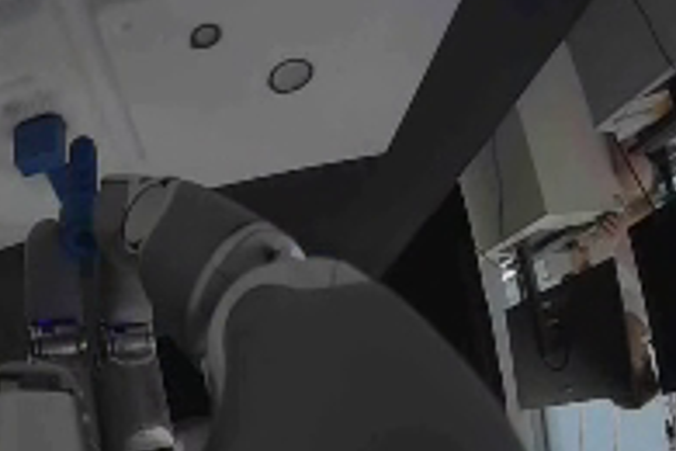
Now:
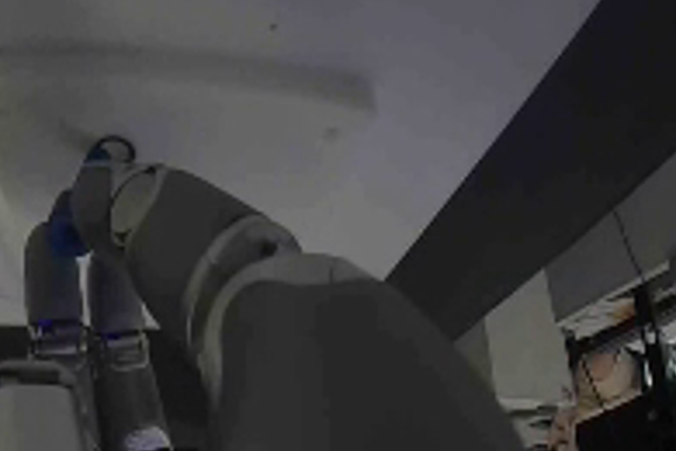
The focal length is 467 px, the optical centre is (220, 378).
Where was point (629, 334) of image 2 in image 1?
[670, 129]
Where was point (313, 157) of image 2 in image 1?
[348, 6]
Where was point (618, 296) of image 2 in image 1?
[654, 90]
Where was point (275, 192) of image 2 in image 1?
[324, 39]
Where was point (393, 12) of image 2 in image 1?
out of view
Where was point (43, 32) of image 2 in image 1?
out of view
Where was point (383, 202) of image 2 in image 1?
[404, 29]
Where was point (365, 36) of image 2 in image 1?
out of view
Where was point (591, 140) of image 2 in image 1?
out of view
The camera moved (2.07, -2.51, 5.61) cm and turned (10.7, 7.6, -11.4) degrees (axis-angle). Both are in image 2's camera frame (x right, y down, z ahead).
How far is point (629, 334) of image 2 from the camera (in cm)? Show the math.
In image 1: (670, 129)
Lens distortion: too large to triangulate
Depth: about 80.6 cm
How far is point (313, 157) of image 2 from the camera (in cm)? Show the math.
In image 1: (348, 6)
Lens distortion: too large to triangulate
Depth: about 13.5 cm
